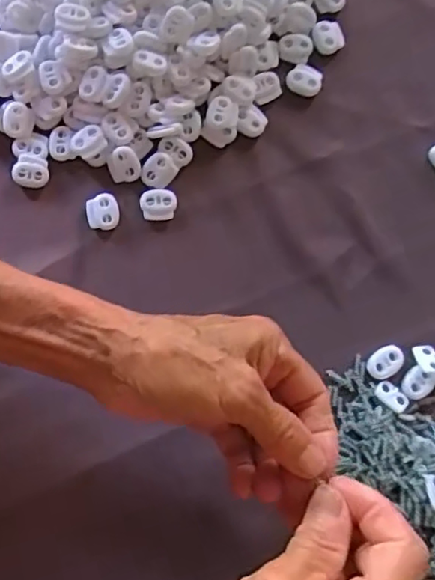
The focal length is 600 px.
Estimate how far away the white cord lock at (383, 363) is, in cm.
34.7
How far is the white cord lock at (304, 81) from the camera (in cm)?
38.6
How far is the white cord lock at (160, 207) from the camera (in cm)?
36.7
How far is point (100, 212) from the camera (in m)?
0.362
